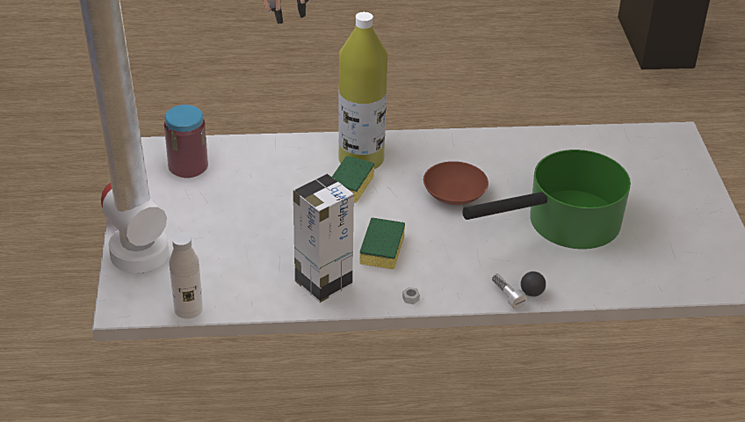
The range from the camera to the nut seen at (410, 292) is 2.1 m.
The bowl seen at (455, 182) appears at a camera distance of 2.3 m.
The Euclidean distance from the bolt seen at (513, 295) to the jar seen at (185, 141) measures 0.7 m.
